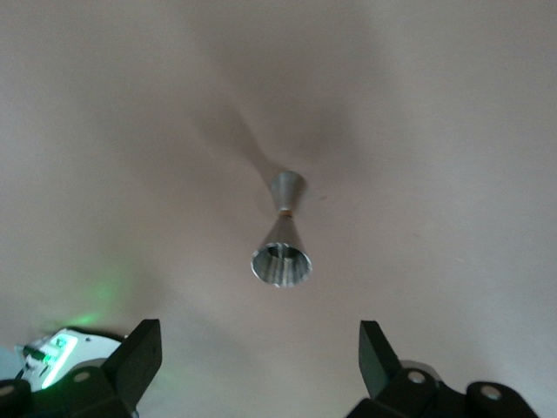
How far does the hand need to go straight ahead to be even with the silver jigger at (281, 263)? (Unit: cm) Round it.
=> 12
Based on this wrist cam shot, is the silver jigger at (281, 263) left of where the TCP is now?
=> No.
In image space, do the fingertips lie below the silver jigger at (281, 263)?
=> Yes.
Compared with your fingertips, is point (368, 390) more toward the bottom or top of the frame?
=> Bottom.
